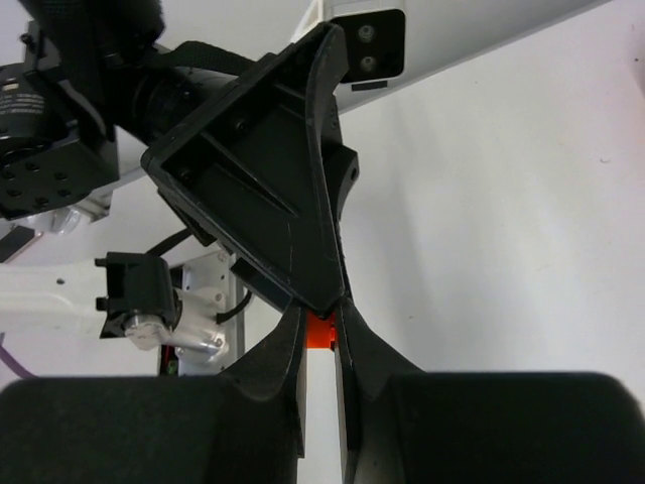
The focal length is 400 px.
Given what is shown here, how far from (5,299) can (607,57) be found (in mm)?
625

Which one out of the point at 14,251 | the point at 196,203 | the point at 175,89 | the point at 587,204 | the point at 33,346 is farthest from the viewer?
the point at 14,251

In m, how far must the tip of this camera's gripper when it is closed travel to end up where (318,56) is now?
0.102

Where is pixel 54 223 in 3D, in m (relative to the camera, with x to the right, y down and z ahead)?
(-0.513, -0.044, 0.732)

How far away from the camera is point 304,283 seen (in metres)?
0.135

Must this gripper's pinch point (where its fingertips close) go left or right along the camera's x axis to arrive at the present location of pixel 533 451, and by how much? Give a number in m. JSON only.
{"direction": "right", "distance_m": 0.018}

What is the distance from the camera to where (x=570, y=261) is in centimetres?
36.9

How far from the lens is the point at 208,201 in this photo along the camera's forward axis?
0.491ft

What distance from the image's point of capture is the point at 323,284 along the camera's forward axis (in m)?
0.134

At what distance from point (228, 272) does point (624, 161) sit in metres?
0.461

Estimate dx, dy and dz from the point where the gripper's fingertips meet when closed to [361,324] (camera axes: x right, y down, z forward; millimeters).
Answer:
(12, 0, -38)

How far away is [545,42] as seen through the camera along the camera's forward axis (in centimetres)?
46.2

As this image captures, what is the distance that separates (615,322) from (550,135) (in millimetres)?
201

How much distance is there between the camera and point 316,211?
14.7 centimetres

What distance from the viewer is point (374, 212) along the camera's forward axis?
1.572 ft

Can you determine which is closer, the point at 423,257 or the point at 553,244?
the point at 553,244

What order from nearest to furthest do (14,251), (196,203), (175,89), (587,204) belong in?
(196,203)
(175,89)
(587,204)
(14,251)

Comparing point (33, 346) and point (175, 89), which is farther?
point (33, 346)

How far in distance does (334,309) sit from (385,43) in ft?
0.516

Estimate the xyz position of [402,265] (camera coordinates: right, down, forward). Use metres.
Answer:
(0.080, 0.021, 0.440)

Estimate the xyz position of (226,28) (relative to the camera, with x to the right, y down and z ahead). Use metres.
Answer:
(-0.141, -0.297, 0.535)

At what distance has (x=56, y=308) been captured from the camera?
1.116 feet

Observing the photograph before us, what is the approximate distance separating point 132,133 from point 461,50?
50.4 cm

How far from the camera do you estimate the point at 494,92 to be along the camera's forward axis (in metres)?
0.467

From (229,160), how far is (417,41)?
1.661ft

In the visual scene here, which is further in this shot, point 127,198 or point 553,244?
point 127,198

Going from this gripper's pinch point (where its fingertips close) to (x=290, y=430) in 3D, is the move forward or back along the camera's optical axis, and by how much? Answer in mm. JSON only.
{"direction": "back", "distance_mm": 76}
